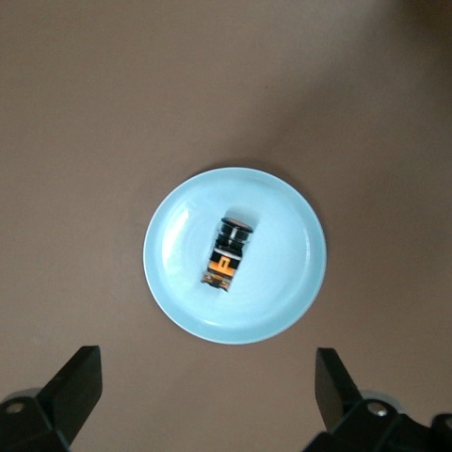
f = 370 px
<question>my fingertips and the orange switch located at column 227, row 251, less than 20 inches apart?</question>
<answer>yes</answer>
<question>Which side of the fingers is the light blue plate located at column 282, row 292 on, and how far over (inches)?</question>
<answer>right 2.5 inches</answer>
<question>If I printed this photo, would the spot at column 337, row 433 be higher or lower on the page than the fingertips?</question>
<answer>lower</answer>
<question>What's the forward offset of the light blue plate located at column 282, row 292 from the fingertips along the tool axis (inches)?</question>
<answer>~8.9 inches</answer>
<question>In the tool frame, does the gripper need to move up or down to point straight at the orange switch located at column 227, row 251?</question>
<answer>up</answer>
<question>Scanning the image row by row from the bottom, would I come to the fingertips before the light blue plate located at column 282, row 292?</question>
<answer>yes</answer>
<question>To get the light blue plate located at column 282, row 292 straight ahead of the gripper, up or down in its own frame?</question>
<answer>down</answer>
